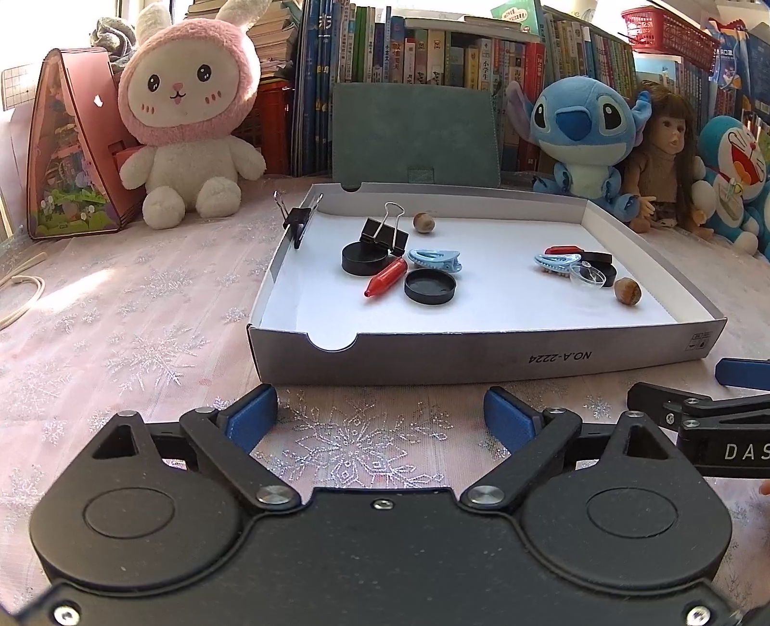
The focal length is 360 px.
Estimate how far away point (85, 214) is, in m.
0.312
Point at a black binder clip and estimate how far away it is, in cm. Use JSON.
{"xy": [383, 236], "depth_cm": 25.0}
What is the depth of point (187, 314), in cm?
20.3
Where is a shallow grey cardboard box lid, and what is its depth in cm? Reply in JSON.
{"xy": [481, 357], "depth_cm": 15.5}
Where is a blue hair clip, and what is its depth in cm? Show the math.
Position in the image: (436, 259)
Opposite edges: (409, 259), (459, 262)
Span in pixels = √((459 − 409)² + (262 − 259)²) = 50 px
Physical span ≈ 3.6 cm
Depth = focal length × physical span ÷ span in pixels = 360 × 3.6 ÷ 50 = 25.9 cm
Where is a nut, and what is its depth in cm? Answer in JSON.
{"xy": [627, 290], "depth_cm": 22.3}
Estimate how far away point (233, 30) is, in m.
0.273
